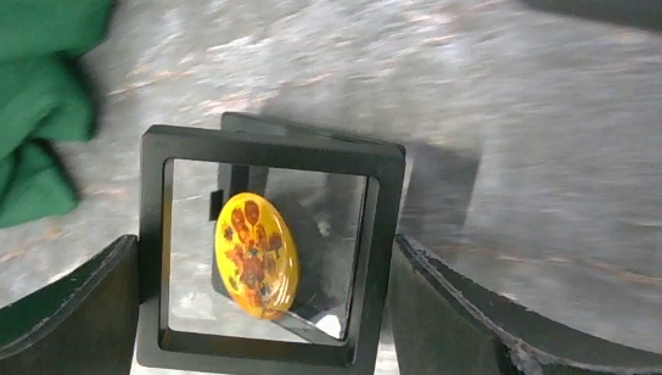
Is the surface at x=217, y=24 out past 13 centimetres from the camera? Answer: Yes.
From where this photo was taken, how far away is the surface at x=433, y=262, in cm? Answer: Roughly 12.1 centimetres.
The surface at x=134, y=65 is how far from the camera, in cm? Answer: 23.3 centimetres from the camera.
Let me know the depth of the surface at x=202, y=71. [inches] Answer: Somewhere near 8.3 inches.
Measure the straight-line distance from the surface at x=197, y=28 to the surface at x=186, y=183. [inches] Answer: That's roughly 3.4 inches.
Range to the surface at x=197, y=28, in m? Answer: 0.211 metres or so.
